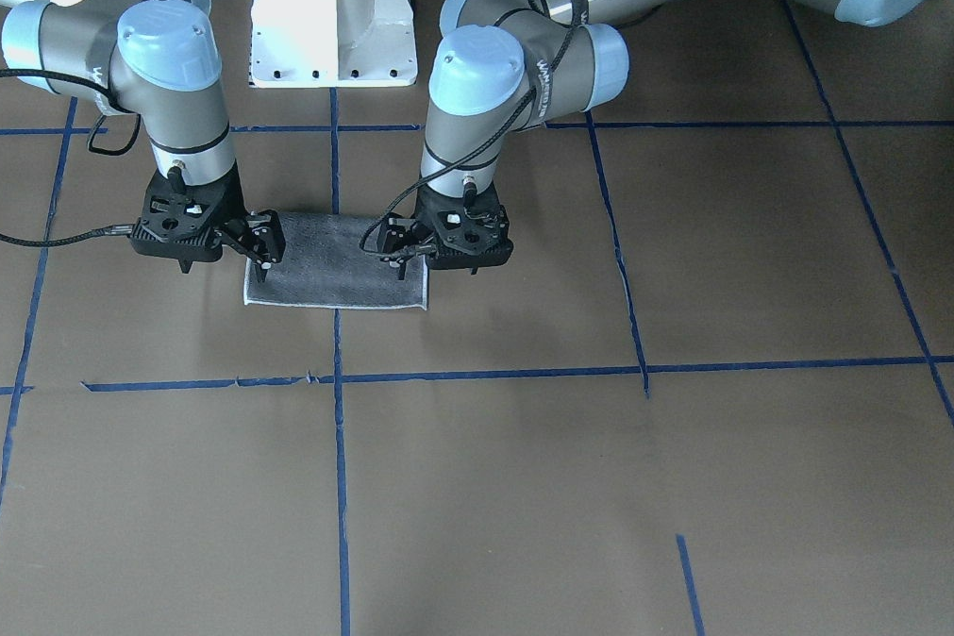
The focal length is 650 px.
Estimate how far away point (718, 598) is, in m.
0.745
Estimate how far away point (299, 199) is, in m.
0.939
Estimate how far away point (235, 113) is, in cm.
100.2
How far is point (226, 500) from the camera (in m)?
0.768
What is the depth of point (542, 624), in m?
0.729
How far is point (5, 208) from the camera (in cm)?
91.9
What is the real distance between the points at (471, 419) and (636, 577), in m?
0.256
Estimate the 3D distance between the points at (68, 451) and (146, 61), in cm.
49.4
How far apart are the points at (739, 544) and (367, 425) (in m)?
0.465
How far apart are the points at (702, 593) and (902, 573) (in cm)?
24.9
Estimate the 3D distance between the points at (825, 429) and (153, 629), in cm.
85.3
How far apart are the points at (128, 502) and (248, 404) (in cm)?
17.6
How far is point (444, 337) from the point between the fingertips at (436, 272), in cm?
9.6
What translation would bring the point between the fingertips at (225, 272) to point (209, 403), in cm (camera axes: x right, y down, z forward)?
-2.7, 16.2, 3.4
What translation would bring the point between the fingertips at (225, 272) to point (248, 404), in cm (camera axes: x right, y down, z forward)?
2.1, 16.4, 3.6
